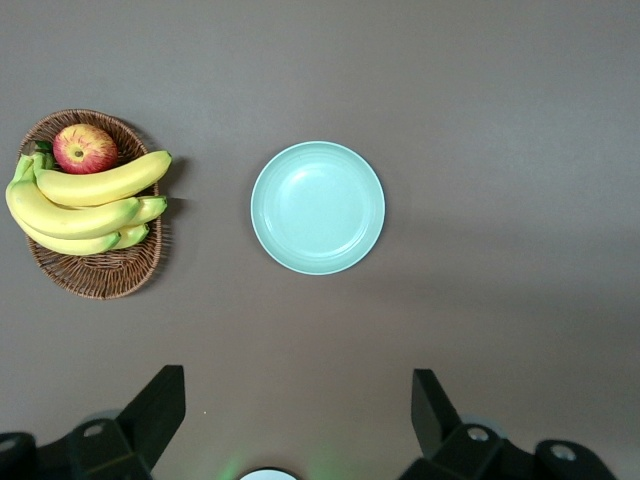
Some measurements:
Measured from the camera, the spot at <144, 99> is 56.5 cm away.
Relative to the camera, the spot at <554, 337> sits at a depth of 64.7 cm.
The spot at <396, 55> is at a depth of 55.6 cm.
The spot at <278, 363> sits 65.1 cm from the camera.
The spot at <259, 96> and the spot at <554, 337> are 61.6 cm apart.
The spot at <27, 45> appears at a camera distance of 54.9 cm.
